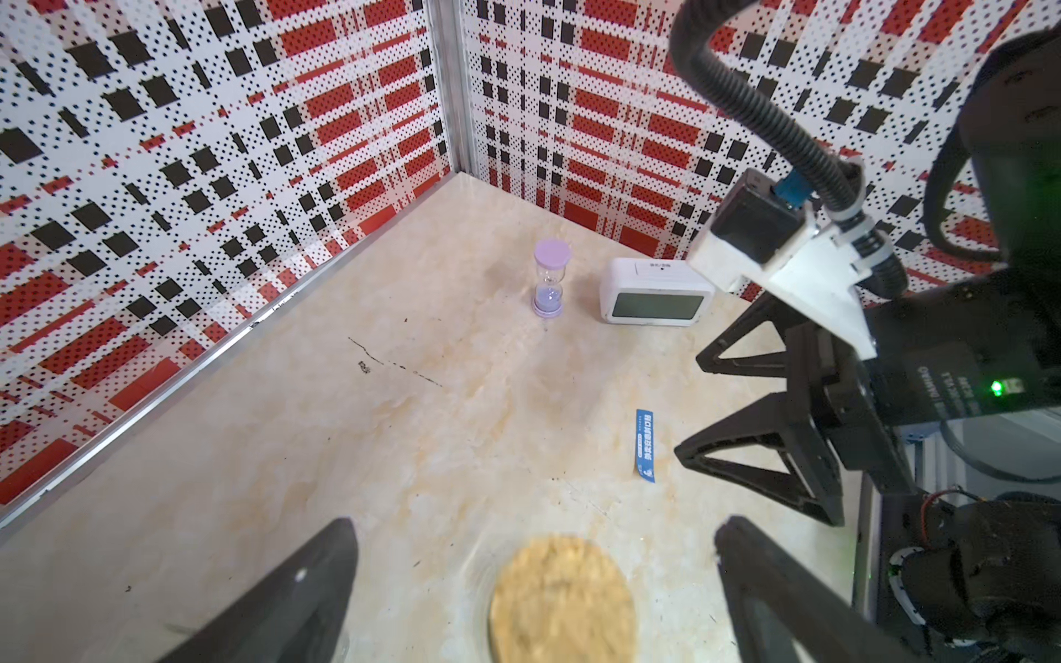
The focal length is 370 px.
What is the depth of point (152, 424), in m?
0.41
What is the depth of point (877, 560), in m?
0.36
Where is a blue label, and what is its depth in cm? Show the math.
Position in the image: (646, 440)
Edges: (644, 410), (645, 478)
Apparent size = √((645 − 644)² + (478 − 410)²) = 68 px
True size ≈ 7.3 cm
Distance = focal length × true size ÷ apparent size = 370 × 7.3 ÷ 68 = 39.7 cm
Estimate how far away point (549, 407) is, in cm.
44.5
